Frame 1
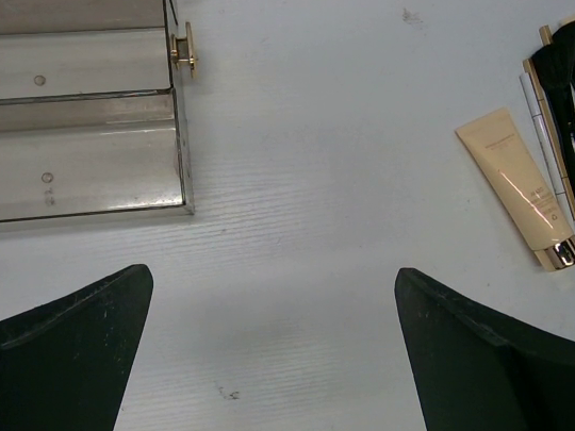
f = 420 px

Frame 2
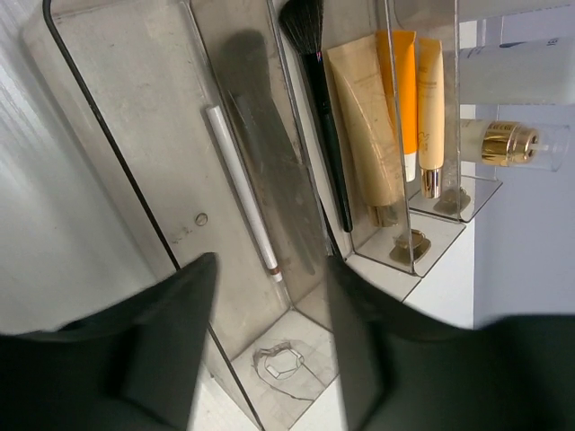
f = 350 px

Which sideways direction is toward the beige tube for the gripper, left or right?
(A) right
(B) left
(A) right
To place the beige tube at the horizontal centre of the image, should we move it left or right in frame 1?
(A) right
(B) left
(B) left
